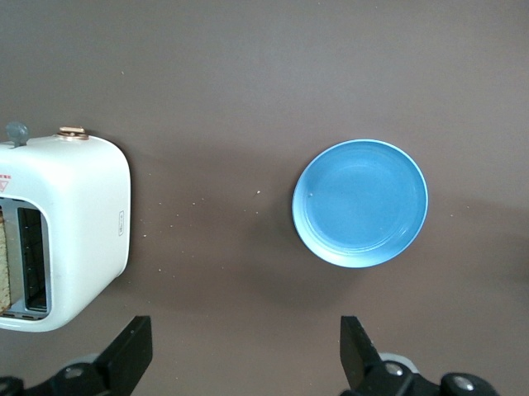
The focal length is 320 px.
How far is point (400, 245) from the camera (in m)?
0.489
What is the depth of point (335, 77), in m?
0.448
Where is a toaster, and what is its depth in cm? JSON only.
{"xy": [64, 181], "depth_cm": 33.8}
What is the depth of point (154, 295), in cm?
54.9
